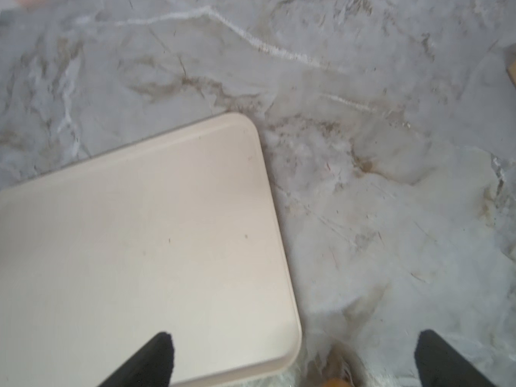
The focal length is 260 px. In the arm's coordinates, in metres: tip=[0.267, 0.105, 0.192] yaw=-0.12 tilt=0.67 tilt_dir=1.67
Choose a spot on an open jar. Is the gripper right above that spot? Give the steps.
Open jar: at (347, 365)
Where the gripper would land: (325, 284)
Error right in the picture ≈ 0.021 m
Error up in the picture ≈ -0.072 m
Picture right, in the arm's axes = (cos(yaw), sin(yaw)) = (cos(-0.12), sin(-0.12)) = (0.993, -0.120)
Picture up, in the arm's axes = (-sin(yaw), cos(yaw)) = (0.120, 0.993)
Move = error right × picture right + error up × picture up = 0.021 × (0.993, -0.120) + (-0.072) × (0.120, 0.993) = (0.012, -0.074) m
Goal = tip + move = (0.267, 0.105) + (0.012, -0.074) = (0.279, 0.031) m
Length of the move = √(0.012² + (-0.074)²) = 0.075 m
Lined up (within 0.02 m)? 0.075 ≥ 0.02, so no
